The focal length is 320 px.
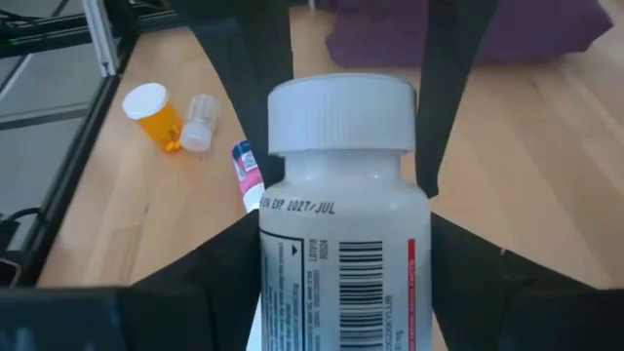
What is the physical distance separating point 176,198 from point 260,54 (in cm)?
26.0

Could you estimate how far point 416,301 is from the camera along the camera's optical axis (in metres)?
0.08

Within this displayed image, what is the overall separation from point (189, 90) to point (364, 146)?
0.40 metres

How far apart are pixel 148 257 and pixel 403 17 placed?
371mm

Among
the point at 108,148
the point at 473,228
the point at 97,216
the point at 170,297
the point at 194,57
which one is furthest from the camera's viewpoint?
the point at 194,57

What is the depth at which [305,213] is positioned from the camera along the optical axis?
77mm

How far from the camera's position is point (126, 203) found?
0.32 m

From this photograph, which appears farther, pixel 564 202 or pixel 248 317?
pixel 564 202

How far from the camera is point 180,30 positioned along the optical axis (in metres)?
0.51

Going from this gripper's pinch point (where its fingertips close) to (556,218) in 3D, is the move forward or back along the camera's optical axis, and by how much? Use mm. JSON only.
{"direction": "forward", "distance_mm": 143}

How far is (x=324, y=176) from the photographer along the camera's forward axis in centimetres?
8.1

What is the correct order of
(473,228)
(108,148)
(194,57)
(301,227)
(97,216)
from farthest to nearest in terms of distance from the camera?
(194,57) → (108,148) → (97,216) → (473,228) → (301,227)

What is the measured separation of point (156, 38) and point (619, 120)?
607mm

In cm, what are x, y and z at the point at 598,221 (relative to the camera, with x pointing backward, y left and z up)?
(-24.6, -22.7, -3.7)

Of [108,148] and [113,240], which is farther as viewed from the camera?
[108,148]

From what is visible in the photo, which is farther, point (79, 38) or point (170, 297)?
point (79, 38)

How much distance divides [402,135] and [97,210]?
34.3cm

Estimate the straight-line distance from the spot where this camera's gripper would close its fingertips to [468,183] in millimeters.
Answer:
216

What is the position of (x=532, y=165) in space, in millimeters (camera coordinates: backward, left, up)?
(-284, -201, 9)

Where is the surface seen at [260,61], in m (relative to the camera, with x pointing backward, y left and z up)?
(-0.093, 0.015, 0.033)

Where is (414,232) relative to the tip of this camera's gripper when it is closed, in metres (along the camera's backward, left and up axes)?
(0.031, -0.015, 0.004)

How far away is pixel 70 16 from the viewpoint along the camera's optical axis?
53.0 centimetres

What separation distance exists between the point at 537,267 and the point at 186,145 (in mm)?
329

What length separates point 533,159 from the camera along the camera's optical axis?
0.941 feet

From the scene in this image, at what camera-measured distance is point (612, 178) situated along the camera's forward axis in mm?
265

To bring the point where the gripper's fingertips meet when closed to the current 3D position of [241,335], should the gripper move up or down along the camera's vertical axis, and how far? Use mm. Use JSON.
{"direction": "down", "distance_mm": 20}

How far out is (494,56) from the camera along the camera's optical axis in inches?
13.97
